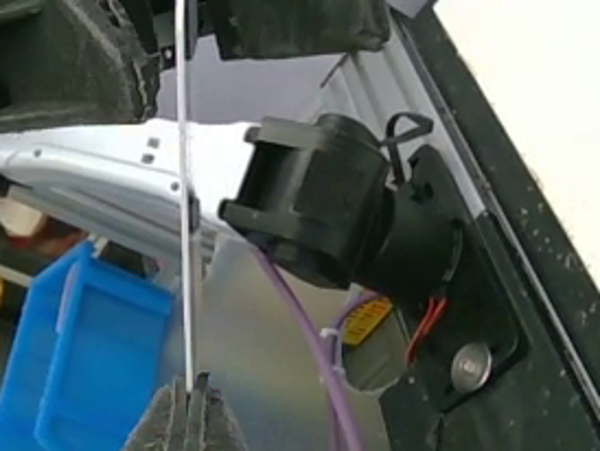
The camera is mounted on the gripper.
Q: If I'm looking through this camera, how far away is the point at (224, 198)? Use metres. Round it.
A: Close to 0.49 m.
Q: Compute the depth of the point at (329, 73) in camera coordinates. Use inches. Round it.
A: Roughly 32 in.
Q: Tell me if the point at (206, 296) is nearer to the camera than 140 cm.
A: yes
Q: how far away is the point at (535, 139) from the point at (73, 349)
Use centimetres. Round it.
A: Estimated: 48 cm.
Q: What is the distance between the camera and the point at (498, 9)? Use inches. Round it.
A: Somewhere near 25 in.
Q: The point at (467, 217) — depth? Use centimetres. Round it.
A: About 56 cm.
